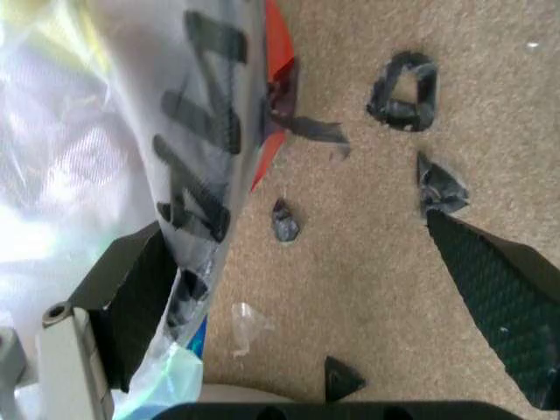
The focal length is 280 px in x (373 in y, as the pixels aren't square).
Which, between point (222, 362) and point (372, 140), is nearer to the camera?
point (372, 140)

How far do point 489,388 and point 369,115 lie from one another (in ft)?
0.93

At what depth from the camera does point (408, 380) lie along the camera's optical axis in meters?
0.36

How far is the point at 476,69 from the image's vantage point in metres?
0.27

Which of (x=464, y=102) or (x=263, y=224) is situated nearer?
(x=464, y=102)

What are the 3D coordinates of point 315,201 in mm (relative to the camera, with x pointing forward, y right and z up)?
(342, 46, 9)

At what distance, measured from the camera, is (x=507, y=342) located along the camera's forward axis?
0.08m

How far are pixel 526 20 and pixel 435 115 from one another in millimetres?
91

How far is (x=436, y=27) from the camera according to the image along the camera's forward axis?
0.28 m

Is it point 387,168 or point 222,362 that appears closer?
point 387,168

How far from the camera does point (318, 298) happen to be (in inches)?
14.41

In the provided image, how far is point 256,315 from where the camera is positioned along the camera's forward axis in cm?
39.2

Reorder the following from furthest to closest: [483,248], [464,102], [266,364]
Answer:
[266,364] > [464,102] > [483,248]

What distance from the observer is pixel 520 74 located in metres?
0.27

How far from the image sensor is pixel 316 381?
0.39m

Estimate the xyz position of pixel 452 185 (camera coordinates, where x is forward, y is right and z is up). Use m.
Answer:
(0.297, 0.185, 0.020)

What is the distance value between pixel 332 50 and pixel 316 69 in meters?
0.02

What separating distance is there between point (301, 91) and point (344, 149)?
6.9 centimetres

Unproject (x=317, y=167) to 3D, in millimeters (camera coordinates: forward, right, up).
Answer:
(334, 47, 39)

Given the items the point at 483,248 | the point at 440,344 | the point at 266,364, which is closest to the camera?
the point at 483,248

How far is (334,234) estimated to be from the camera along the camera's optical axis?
344mm

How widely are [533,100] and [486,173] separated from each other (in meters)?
0.06
